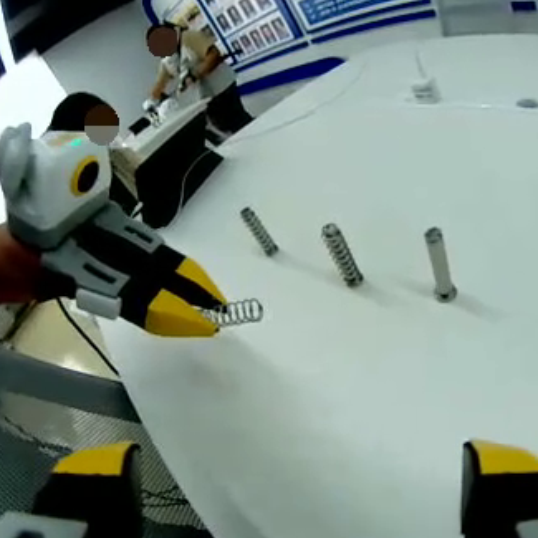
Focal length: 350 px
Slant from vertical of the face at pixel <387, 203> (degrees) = 90
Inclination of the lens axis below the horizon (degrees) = 34
